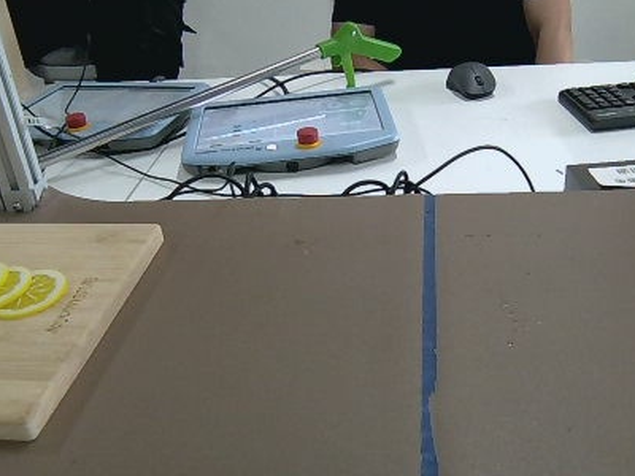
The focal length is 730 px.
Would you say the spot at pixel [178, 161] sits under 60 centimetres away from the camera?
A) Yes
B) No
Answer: B
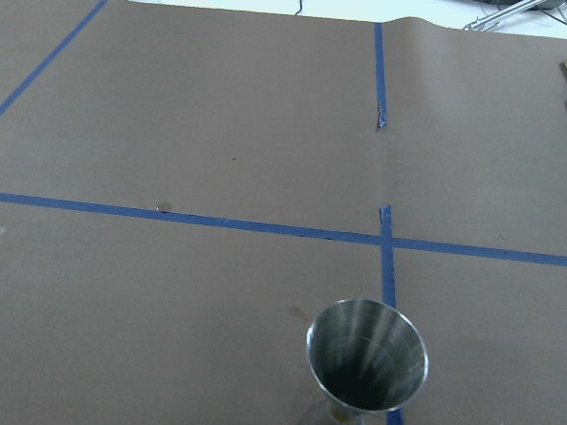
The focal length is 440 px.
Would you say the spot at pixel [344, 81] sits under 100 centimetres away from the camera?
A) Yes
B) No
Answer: A
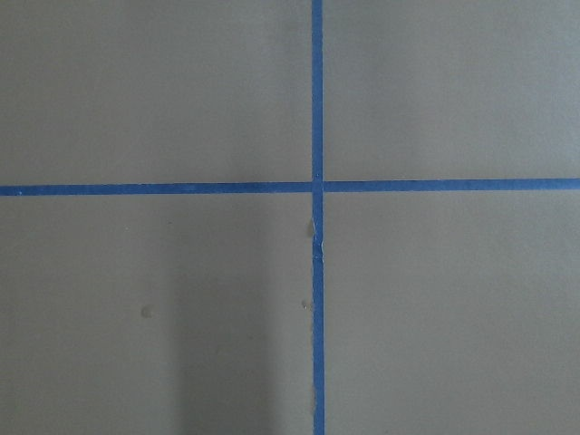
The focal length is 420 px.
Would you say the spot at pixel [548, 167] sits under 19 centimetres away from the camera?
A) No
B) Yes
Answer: A
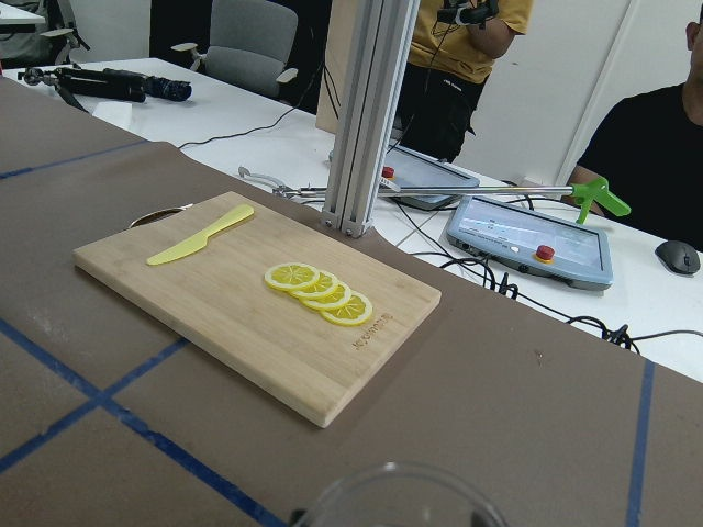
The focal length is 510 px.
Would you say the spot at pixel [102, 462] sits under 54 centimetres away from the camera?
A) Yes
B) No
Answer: A
